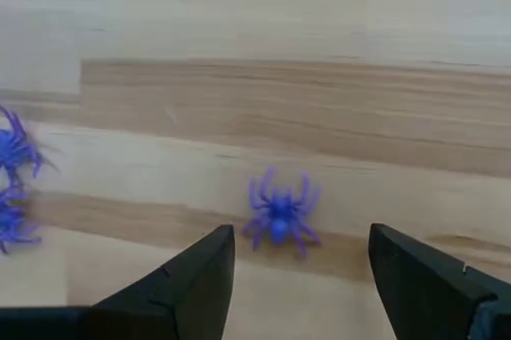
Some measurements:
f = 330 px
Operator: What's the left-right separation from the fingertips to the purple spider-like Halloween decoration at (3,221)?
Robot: 0.131m left
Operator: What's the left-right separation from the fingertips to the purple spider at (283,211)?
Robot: 0.007m left
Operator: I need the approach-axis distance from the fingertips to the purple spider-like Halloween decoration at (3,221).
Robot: 0.033m
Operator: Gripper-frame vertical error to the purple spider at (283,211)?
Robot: 0.002m up
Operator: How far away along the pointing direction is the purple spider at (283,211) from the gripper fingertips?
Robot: 0.015m
